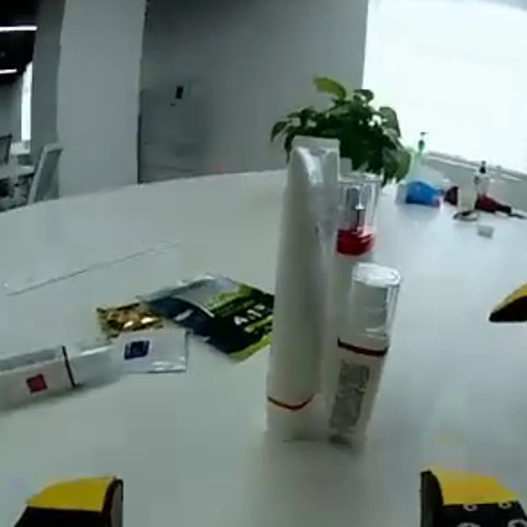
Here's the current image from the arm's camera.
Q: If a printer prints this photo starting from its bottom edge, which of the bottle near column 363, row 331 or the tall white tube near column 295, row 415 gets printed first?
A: The tall white tube.
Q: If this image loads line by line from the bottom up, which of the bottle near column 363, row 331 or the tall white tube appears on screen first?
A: The tall white tube.
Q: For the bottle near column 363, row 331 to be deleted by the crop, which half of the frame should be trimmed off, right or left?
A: Right.
